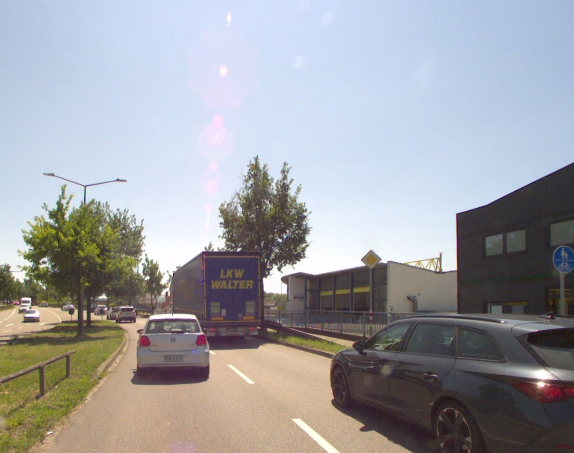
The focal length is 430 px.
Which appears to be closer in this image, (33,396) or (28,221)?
(33,396)

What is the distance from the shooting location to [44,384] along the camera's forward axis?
7232 millimetres

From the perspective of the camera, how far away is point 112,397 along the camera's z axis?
21.8 feet

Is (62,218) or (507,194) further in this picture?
(507,194)

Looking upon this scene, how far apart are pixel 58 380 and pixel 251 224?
696 inches

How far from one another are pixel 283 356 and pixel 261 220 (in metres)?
10.5

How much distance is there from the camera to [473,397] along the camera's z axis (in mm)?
4032

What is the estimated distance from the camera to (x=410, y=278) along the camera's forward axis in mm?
39331

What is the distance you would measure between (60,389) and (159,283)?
52412mm

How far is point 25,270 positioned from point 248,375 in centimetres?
1704

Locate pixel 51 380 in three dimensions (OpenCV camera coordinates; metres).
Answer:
(-4.81, 3.04, 7.74)

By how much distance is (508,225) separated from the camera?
24144 mm

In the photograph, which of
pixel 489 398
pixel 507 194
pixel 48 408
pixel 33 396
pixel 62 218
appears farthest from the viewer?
pixel 507 194

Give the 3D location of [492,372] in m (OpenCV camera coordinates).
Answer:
(1.70, 1.25, 3.94)

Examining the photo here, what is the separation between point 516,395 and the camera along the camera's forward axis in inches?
146

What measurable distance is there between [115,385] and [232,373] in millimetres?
2845

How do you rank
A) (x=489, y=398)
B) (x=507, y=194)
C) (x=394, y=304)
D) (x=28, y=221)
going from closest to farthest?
(x=489, y=398) < (x=28, y=221) < (x=507, y=194) < (x=394, y=304)

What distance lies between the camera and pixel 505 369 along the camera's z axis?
395 centimetres

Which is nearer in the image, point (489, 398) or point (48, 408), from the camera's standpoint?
point (489, 398)

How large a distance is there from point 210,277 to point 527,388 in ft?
50.7

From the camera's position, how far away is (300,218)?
24.6 meters

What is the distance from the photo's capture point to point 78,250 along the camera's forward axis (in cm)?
1998

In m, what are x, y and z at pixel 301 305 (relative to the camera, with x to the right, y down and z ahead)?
(1.45, 9.00, 50.25)
